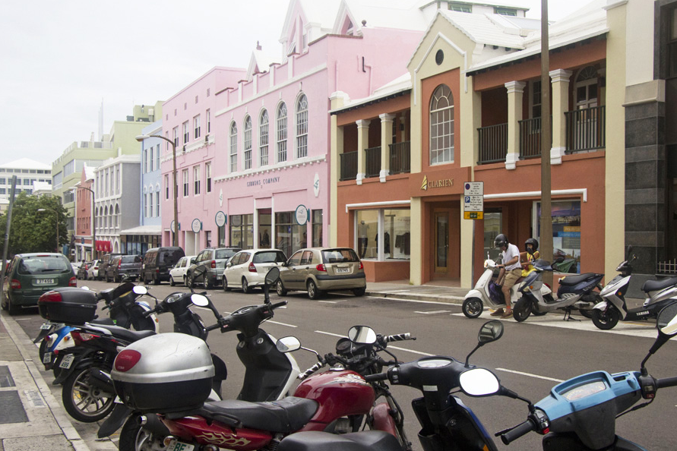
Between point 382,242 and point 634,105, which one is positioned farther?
point 382,242

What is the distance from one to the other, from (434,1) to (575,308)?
26.4 m

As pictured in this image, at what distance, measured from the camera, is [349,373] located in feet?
12.5

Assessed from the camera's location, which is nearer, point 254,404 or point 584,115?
point 254,404

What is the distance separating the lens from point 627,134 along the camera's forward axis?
1599cm

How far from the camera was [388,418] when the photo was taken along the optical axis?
365cm

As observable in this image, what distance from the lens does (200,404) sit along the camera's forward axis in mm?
3342

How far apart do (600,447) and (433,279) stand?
2162cm

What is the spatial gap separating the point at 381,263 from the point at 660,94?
1231 cm

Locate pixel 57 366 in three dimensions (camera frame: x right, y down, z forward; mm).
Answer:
(-2798, 1404, 6783)

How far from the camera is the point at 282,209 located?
33267 mm

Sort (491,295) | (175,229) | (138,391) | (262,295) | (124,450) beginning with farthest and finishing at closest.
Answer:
1. (175,229)
2. (262,295)
3. (491,295)
4. (124,450)
5. (138,391)

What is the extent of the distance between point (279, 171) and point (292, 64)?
5.19 metres

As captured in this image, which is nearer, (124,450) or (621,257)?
(124,450)

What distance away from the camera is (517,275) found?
45.3ft

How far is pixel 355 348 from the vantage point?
4.01 metres

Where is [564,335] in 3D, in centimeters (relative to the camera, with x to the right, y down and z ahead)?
(387, 188, 1145)

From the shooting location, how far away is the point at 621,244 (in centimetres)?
1612

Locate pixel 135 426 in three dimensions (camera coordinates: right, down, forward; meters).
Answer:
(-1.48, 1.46, 4.94)

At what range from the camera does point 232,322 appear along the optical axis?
468cm

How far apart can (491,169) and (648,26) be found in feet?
19.5

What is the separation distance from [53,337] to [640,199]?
43.4 feet

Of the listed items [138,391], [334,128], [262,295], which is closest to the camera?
[138,391]
